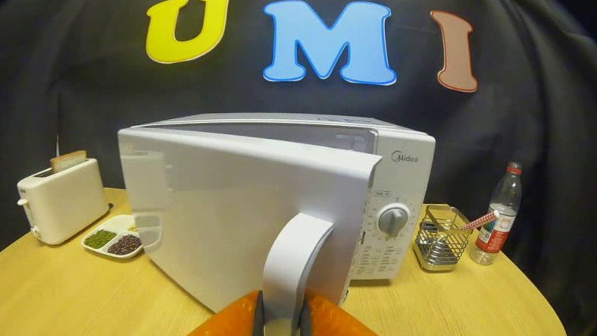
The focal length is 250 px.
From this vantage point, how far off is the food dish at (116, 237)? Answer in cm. 37.7 centimetres
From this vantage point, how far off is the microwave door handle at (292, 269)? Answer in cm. 10.4 centimetres
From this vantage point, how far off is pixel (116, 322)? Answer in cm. 18.8 centimetres
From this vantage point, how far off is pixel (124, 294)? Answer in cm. 24.3 centimetres
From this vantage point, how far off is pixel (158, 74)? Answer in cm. 61.4 centimetres
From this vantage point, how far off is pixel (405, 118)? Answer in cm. 60.4 centimetres
